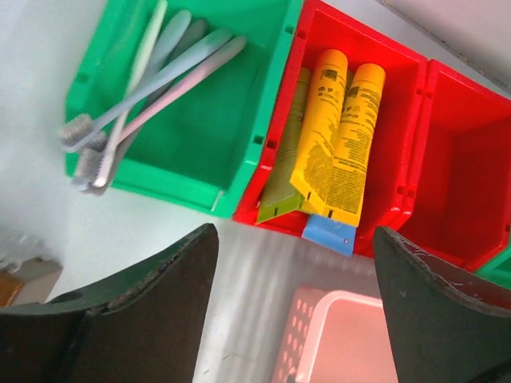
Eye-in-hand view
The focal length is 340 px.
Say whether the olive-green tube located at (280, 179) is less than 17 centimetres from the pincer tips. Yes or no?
Yes.
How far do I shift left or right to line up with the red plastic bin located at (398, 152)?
8.5 centimetres to the right.
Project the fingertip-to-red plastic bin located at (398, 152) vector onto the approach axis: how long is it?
Looks like 12.8 centimetres.
